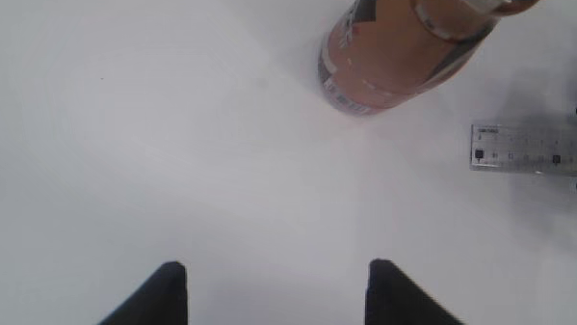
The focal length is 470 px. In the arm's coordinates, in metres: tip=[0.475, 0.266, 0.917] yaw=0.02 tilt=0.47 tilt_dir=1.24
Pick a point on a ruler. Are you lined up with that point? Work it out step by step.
Ruler: at (503, 148)
Where the gripper would land: (229, 246)
Offset right in the image ≈ 0.169 m
Offset up in the image ≈ 0.060 m
Image right, in the arm's axes = (cos(yaw), sin(yaw)) = (cos(0.02), sin(0.02)) = (1.000, 0.020)
Image up, in the arm's axes = (-sin(yaw), cos(yaw)) = (-0.020, 1.000)
Move = offset right × image right + offset up × image up = 0.169 × (1.000, 0.020) + 0.060 × (-0.020, 1.000) = (0.168, 0.063) m
Target = tip + move = (0.475, 0.266) + (0.168, 0.063) = (0.643, 0.329) m
Length of the move = √(0.168² + 0.063²) = 0.179 m
Lined up (within 0.02 m)? 0.179 ≥ 0.02, so no
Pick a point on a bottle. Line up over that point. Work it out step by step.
Bottle: at (413, 29)
Where the gripper would land: (229, 246)
Offset right in the image ≈ 0.061 m
Offset up in the image ≈ 0.091 m
Image right, in the arm's axes = (cos(yaw), sin(yaw)) = (cos(0.02), sin(0.02)) = (1.000, 0.020)
Image up, in the arm's axes = (-sin(yaw), cos(yaw)) = (-0.020, 1.000)
Move = offset right × image right + offset up × image up = 0.061 × (1.000, 0.020) + 0.091 × (-0.020, 1.000) = (0.059, 0.092) m
Target = tip + move = (0.475, 0.266) + (0.059, 0.092) = (0.534, 0.358) m
Length of the move = √(0.059² + 0.092²) = 0.109 m
Already lined up (within 0.02 m)? 0.109 ≥ 0.02, so no
